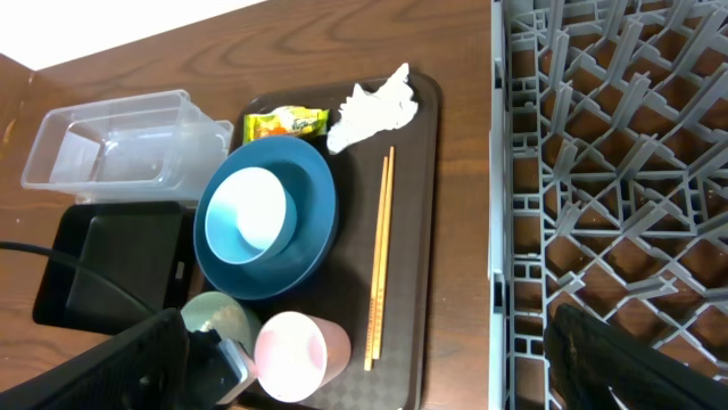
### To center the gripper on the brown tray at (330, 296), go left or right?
Left

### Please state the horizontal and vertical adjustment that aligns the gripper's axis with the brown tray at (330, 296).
Left: 3.7 centimeters, then down: 20.4 centimeters

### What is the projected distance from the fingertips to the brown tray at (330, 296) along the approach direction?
27.2 centimeters

